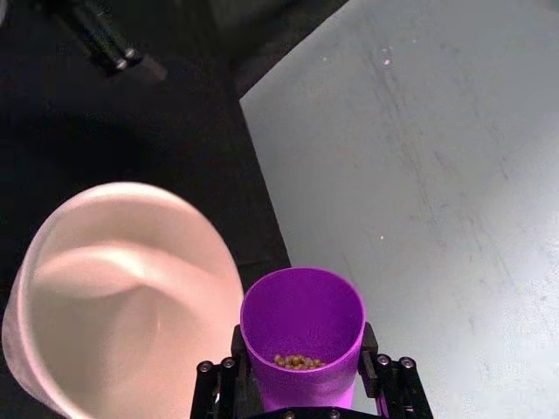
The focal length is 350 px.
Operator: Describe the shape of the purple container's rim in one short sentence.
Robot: The purple container's rim is round.
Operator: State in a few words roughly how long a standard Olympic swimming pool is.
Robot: About 50 metres
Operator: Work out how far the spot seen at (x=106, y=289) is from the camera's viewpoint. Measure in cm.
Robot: 23.0 centimeters
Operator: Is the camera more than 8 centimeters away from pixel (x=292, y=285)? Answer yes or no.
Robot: yes
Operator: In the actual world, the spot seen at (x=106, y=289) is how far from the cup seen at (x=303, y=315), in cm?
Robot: 14.3 centimeters
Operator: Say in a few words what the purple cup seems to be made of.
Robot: Smooth plastic
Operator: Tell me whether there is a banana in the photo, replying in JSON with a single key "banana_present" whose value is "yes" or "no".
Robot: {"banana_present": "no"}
